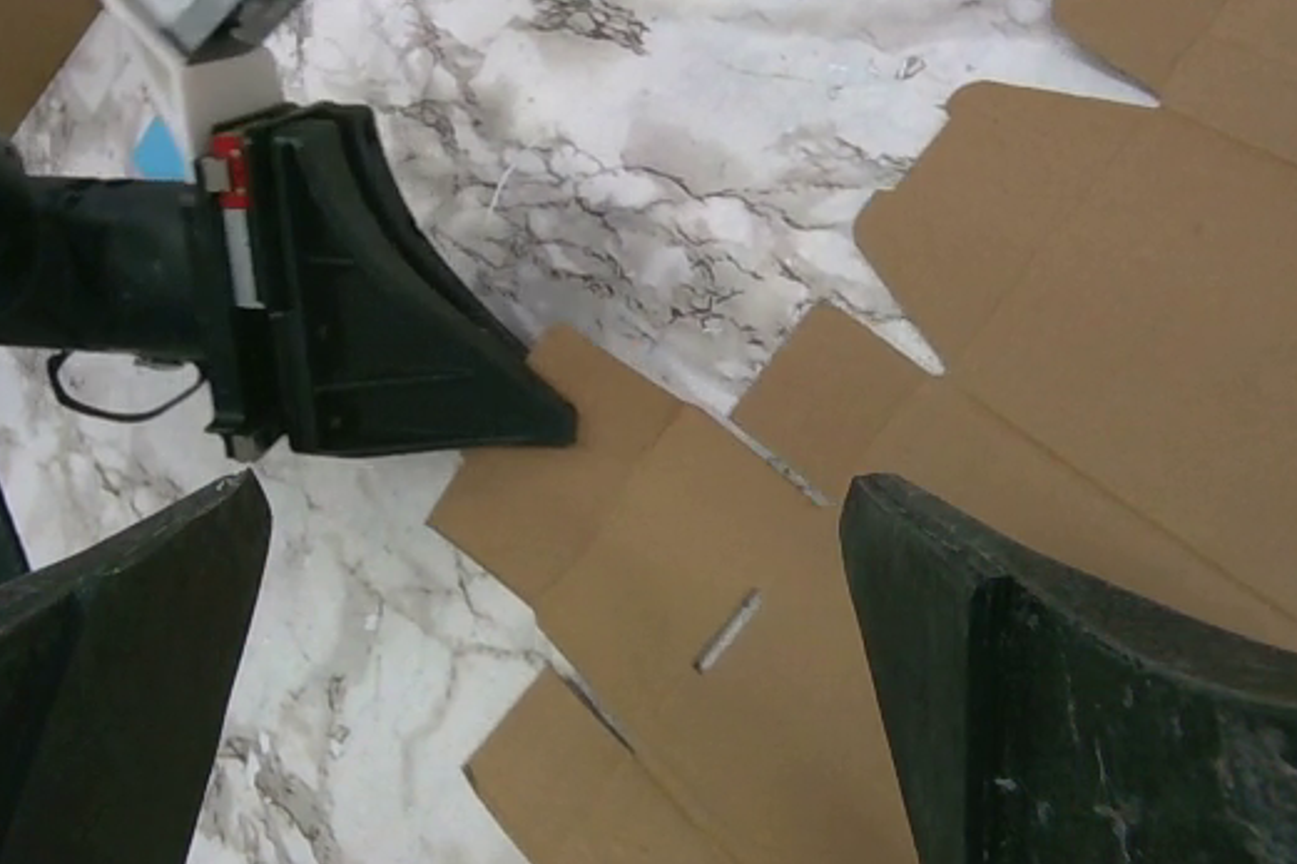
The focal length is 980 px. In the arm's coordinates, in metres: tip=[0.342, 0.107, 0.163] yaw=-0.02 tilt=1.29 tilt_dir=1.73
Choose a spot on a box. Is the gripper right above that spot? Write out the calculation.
Box: pixel (1143, 290)
Spot straight below the gripper: (850, 599)
Gap right in the picture ≈ 0.086 m
Gap up in the picture ≈ 0.071 m
Picture right, in the arm's axes = (cos(yaw), sin(yaw)) = (cos(-0.02), sin(-0.02)) = (1.000, -0.020)
Picture up, in the arm's axes = (-sin(yaw), cos(yaw)) = (0.020, 1.000)
Move = gap right × picture right + gap up × picture up = 0.086 × (1.000, -0.020) + 0.071 × (0.020, 1.000) = (0.087, 0.069) m
Goal = tip + move = (0.342, 0.107) + (0.087, 0.069) = (0.429, 0.176) m
Distance to move = √(0.087² + 0.069²) = 0.111 m
Lined up (within 0.02 m)? 0.111 ≥ 0.02, so no
